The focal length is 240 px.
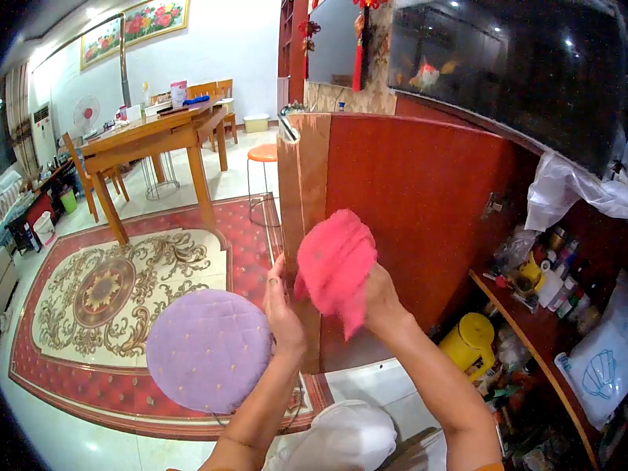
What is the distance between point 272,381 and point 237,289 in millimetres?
797

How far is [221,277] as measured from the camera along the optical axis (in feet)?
3.548

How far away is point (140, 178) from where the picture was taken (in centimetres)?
153.1

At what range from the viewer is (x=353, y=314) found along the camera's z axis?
0.270m

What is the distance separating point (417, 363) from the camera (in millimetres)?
278

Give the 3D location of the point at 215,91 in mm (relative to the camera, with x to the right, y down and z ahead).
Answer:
(-1082, -1514, 2077)

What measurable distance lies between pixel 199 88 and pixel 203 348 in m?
2.478

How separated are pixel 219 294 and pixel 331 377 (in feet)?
1.562

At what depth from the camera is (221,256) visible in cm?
117.5

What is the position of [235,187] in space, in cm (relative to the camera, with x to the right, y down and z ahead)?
(-62.7, -37.5, 181.1)

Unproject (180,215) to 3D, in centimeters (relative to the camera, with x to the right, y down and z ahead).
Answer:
(-86.6, -12.5, 138.8)

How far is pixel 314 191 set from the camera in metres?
0.291

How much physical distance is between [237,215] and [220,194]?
14.40 inches

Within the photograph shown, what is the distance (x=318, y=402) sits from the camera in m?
0.654

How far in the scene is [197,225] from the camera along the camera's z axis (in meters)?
1.337

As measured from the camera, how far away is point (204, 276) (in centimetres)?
106.7
